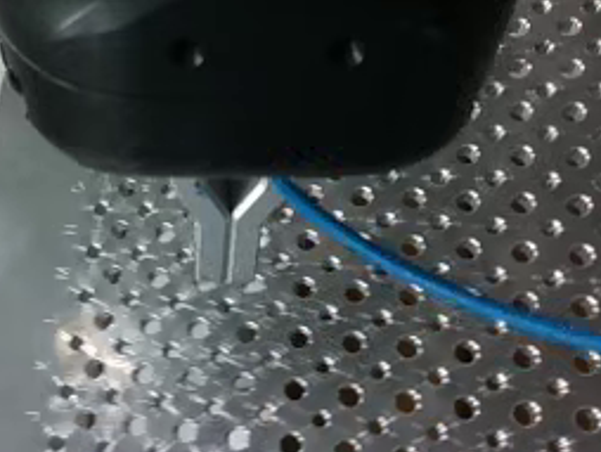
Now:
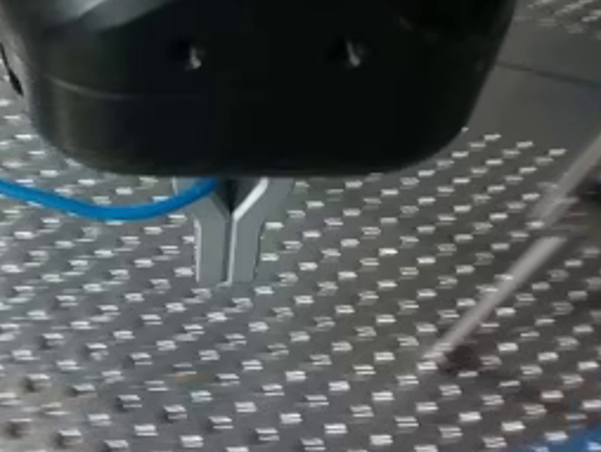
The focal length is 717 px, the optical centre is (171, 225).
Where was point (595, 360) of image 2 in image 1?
out of view
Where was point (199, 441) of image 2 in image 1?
out of view
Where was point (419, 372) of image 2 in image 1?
out of view
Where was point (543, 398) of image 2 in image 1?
out of view
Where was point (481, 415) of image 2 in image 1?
out of view
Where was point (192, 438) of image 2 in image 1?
out of view
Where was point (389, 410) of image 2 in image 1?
out of view
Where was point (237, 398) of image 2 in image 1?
out of view
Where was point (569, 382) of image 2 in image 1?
out of view
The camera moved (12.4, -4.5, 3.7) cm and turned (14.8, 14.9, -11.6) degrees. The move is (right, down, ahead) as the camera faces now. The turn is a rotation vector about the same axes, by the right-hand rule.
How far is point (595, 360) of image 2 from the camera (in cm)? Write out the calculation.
Same point in image 1: out of view, so can't triangulate
Depth by eye ≈ 34.9 cm
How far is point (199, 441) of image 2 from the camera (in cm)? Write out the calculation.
Same point in image 1: out of view, so can't triangulate
Depth by eye ≈ 30.3 cm
